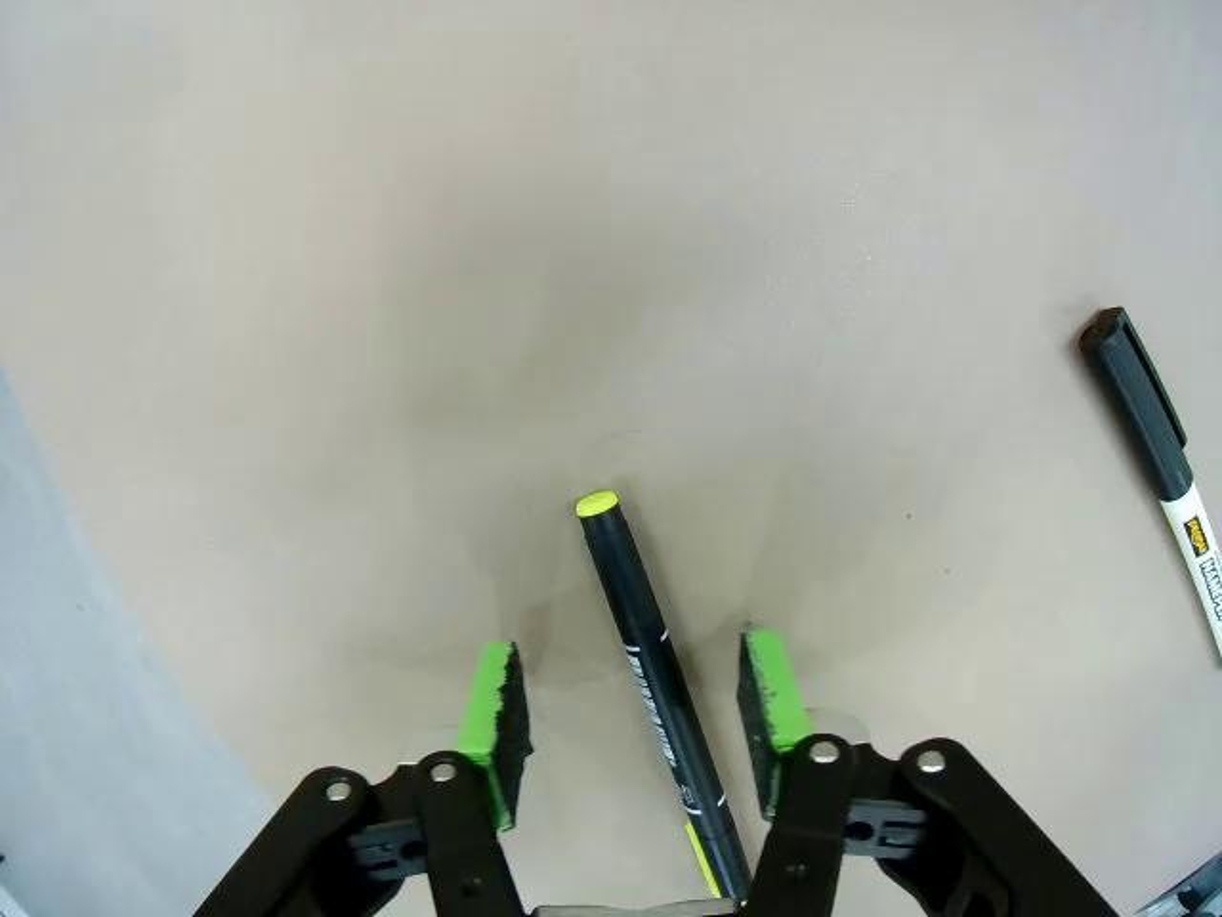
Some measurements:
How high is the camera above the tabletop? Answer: 0.142 meters
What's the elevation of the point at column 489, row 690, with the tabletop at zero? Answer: 0.033 meters
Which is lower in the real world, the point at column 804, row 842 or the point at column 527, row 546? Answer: the point at column 527, row 546
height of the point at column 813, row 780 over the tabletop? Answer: 0.064 meters
